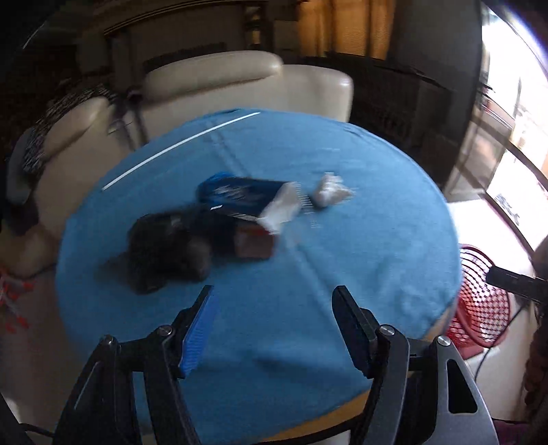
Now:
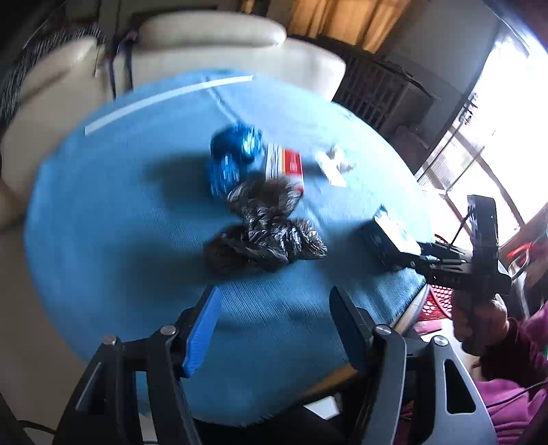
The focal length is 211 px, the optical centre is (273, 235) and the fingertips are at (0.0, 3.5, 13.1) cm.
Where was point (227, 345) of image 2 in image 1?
[218, 380]
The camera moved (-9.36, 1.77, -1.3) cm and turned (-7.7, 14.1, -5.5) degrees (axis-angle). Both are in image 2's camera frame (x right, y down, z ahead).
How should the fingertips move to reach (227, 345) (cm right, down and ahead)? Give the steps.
Same point in image 1: (218, 380)
Lens distortion: too large to triangulate
Depth by eye ≈ 17.9 cm
Right of the camera ≈ -4.4 cm
Down from the camera ≈ 10.6 cm
Offset = (right, down, depth) - fingertips = (-4.4, 10.6, 17.9) - (0.0, 3.5, 13.1) = (-4.4, 7.1, 4.8) cm
Is that point where the fingertips would close? no
